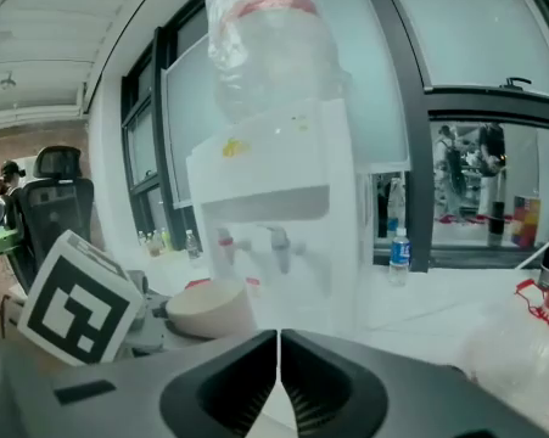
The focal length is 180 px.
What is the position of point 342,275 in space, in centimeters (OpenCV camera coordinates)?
(8.2, 6.7, 20.7)

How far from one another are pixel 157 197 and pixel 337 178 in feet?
6.505

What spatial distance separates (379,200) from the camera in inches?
32.40

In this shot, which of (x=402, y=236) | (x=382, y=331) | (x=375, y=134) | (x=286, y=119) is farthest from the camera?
(x=375, y=134)

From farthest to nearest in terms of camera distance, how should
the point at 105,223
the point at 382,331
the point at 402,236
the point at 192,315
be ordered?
1. the point at 105,223
2. the point at 402,236
3. the point at 382,331
4. the point at 192,315

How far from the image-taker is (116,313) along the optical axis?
0.085 m

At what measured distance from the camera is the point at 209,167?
0.289 metres

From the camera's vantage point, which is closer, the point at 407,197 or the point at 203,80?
the point at 407,197

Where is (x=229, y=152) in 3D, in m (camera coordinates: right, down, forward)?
(-0.065, -0.097, 0.261)

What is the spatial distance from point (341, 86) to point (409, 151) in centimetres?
49.0

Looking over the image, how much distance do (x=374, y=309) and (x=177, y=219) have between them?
57.43 inches

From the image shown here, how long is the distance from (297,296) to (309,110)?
10.36 inches

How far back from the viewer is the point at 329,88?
0.277 metres

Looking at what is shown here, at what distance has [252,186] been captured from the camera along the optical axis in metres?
0.248

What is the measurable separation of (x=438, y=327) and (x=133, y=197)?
2566 mm

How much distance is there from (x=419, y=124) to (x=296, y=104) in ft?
2.009

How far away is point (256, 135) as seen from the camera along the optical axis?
23.2cm

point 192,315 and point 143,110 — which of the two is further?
point 143,110

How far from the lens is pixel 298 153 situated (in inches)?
8.11

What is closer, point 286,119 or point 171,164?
point 286,119

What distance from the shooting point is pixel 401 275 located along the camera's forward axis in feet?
1.723

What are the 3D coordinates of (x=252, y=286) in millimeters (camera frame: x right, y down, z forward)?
(-42, 129, 337)

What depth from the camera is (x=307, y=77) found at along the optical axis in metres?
0.268
